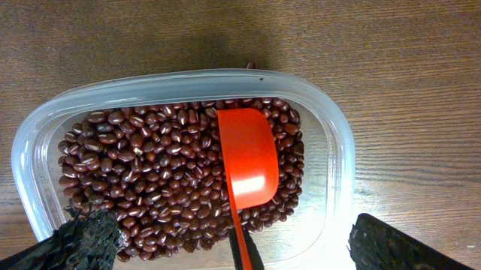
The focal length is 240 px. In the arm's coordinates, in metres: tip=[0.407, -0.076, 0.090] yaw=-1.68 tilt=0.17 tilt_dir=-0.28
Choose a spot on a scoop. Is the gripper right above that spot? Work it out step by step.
Scoop: at (249, 154)
Going straight down, the gripper lands at: (236, 184)
Gap right in the image ~ 0.007 m
Gap up in the image ~ 0.016 m
Image right, in the arm's axes = (cos(yaw), sin(yaw)) = (cos(-1.68), sin(-1.68)) = (-0.109, -0.994)
Image up, in the arm's axes = (-sin(yaw), cos(yaw)) = (0.994, -0.109)
Move = gap right * image right + gap up * image up = 0.007 * (-0.109, -0.994) + 0.016 * (0.994, -0.109) = (0.015, -0.009) m
New position = tip + move = (0.407, -0.076) + (0.015, -0.009) = (0.422, -0.085) m
Distance to move = sqrt(0.015**2 + (-0.009)**2) = 0.017 m
Lined up (within 0.02 m)? 0.017 < 0.02, so yes
